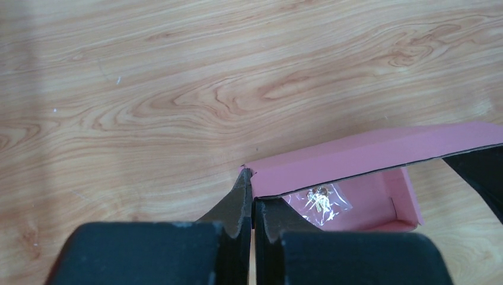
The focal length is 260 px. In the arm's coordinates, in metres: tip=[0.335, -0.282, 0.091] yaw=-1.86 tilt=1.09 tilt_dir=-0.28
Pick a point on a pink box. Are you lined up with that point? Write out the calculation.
Pink box: pixel (360, 160)
Spot straight below the gripper: (254, 182)
Offset right in the picture ≈ 0.049 m
Offset up in the picture ≈ 0.004 m
Picture right, in the arm's axes = (cos(yaw), sin(yaw)) = (cos(-1.86), sin(-1.86)) = (-0.285, -0.958)
Picture up, in the arm's axes = (-sin(yaw), cos(yaw)) = (0.958, -0.285)
Move = offset right · picture right + offset up · picture up = 0.049 · (-0.285, -0.958) + 0.004 · (0.958, -0.285) = (-0.010, -0.048) m
Goal = tip + move = (0.335, -0.282) + (-0.010, -0.048) = (0.325, -0.330) m
Distance to move = √((-0.010)² + (-0.048)²) = 0.049 m
Lined up (within 0.02 m)? 0.049 ≥ 0.02, so no
